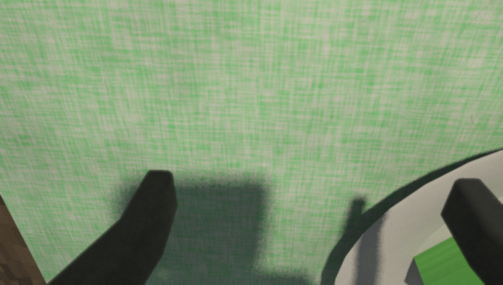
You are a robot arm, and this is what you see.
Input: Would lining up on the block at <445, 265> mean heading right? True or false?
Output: True.
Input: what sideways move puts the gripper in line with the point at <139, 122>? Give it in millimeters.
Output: left by 74
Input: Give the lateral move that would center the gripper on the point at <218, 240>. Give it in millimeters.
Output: left by 39
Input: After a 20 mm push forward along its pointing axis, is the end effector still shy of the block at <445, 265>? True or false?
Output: True.
